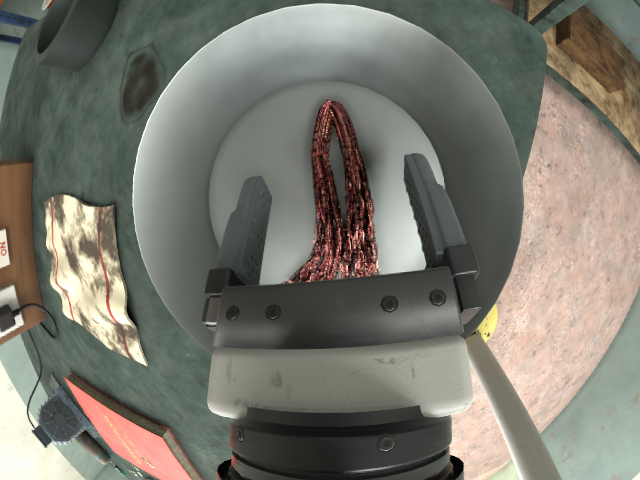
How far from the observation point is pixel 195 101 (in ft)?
0.437

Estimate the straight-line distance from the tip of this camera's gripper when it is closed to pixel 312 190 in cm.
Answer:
4.5

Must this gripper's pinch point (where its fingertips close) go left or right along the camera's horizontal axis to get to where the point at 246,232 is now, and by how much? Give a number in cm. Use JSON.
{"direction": "left", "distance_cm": 3.7}

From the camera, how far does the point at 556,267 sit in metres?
0.917

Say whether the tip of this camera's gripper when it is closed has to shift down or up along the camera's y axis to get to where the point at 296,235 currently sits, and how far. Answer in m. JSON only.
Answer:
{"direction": "down", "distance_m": 0.028}

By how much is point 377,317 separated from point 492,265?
0.098 m

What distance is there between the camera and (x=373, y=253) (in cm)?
16.8

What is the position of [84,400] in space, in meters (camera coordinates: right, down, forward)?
(-0.467, 0.319, 0.302)

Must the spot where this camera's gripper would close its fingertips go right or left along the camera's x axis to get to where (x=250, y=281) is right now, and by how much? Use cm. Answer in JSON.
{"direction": "left", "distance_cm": 3.4}

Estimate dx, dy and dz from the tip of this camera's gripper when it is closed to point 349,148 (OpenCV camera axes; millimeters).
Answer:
(10, -22, 21)

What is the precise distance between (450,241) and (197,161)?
16.2 centimetres

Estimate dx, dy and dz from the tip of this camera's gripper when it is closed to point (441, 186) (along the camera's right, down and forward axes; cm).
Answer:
(4.2, 1.0, -2.9)

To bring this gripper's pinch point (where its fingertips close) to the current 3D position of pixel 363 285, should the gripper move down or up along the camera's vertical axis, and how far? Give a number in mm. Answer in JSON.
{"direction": "down", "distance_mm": 44}

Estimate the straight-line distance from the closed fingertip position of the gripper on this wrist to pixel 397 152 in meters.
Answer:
0.057

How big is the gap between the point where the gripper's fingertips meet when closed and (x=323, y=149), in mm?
38

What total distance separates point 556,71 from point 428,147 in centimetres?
106.1

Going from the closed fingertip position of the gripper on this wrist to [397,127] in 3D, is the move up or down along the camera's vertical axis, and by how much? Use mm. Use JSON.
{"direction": "up", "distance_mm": 40}

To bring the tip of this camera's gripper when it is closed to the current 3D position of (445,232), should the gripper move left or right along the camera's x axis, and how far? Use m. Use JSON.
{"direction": "right", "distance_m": 0.037}

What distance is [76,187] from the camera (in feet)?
0.681

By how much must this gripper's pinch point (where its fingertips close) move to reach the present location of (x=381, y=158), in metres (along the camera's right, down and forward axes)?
(0.032, -0.020, 0.032)
